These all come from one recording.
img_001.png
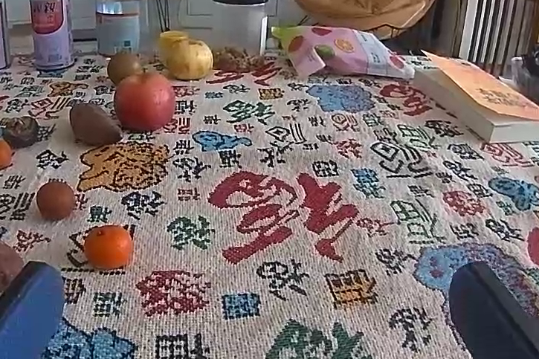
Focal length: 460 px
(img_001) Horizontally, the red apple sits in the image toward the left.
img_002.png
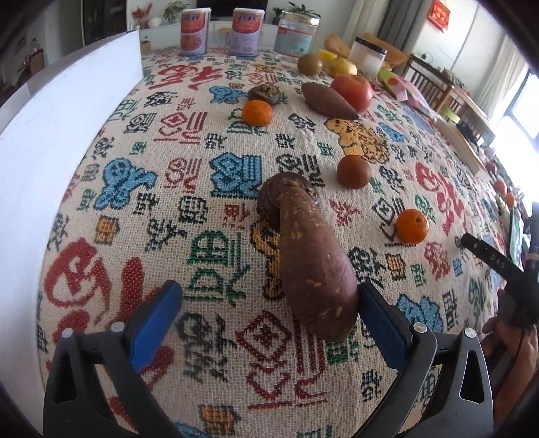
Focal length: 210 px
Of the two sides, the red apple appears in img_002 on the right.
